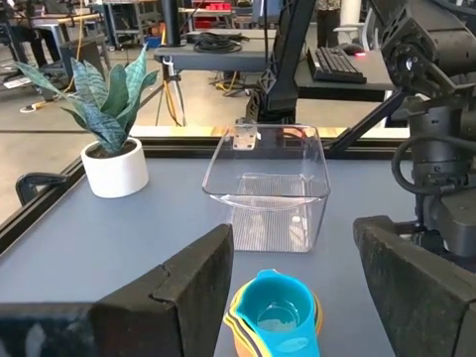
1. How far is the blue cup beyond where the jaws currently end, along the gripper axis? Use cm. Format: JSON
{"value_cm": 16.6}
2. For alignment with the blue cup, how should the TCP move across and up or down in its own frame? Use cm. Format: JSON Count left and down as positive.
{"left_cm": 0.1, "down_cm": 17.7}
